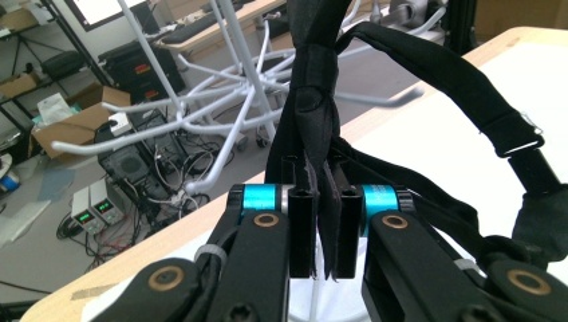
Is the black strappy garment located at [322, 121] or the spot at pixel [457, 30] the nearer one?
Pretty sure it's the black strappy garment located at [322, 121].
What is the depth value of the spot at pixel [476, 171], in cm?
The spot at pixel [476, 171] sits about 33.8 centimeters away.
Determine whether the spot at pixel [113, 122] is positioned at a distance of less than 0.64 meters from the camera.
No.
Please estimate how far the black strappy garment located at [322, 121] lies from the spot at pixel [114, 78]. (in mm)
About 2791 millimeters apart.
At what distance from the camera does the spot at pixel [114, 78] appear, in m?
2.397 meters, roughly.
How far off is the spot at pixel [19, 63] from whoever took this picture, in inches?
Roughly 93.7 inches.
